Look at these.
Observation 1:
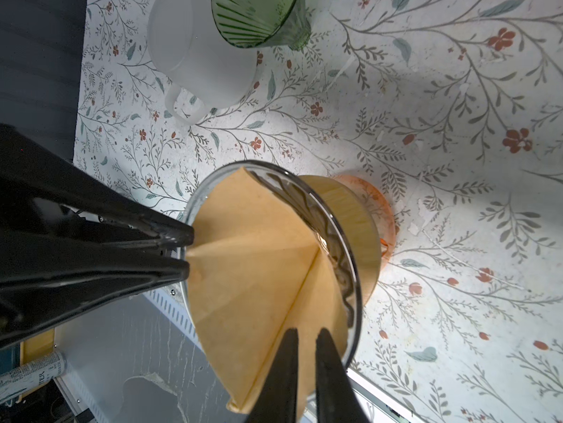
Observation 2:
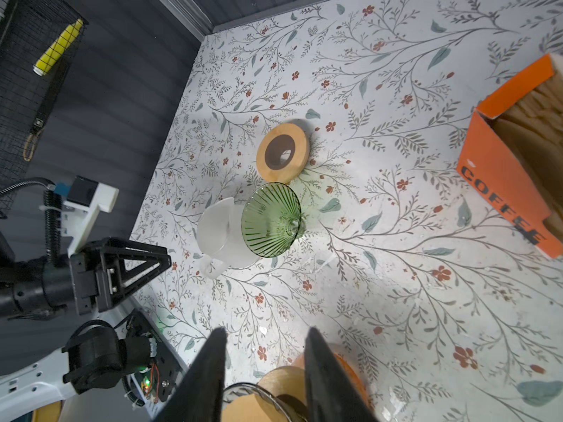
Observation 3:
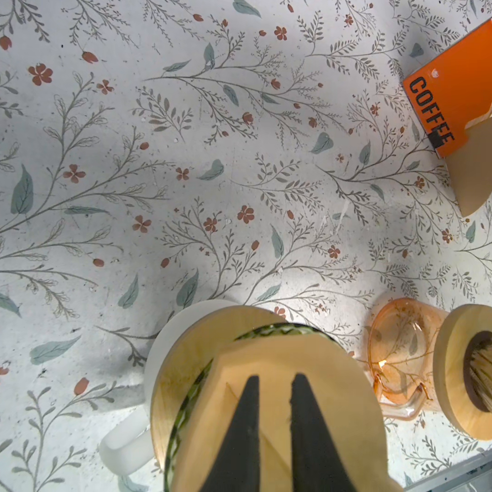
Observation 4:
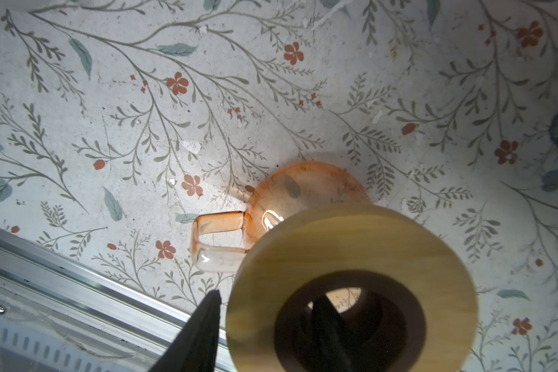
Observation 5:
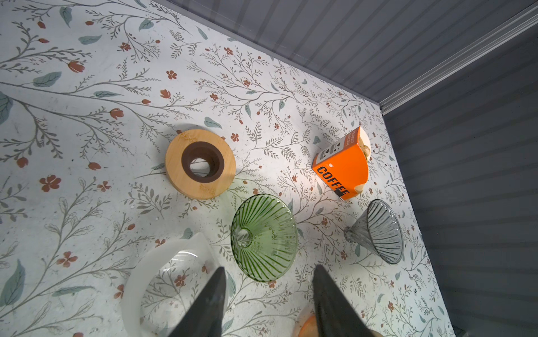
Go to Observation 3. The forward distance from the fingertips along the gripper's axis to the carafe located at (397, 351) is 17.9 cm.
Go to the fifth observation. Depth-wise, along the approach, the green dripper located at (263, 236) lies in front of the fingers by 15.1 cm.
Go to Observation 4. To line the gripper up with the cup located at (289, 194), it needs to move 2.0 cm to the right.
